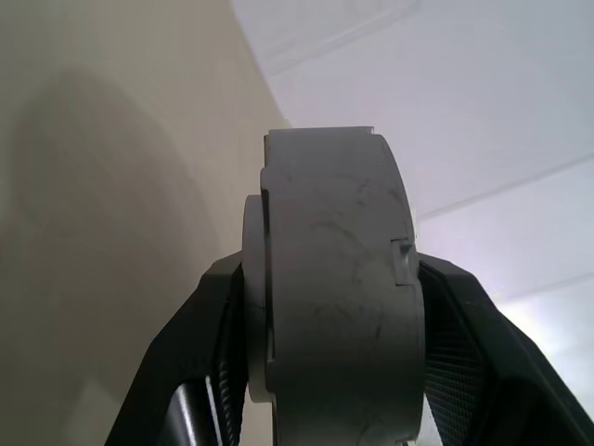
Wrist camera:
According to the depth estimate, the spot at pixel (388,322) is 6.5 cm from the camera.
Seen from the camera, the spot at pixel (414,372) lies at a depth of 6.6 cm.
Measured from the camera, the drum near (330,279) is 6.9 cm away.
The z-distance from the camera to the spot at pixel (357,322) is 6.6 cm.
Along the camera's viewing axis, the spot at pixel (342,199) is 7.9 cm out.
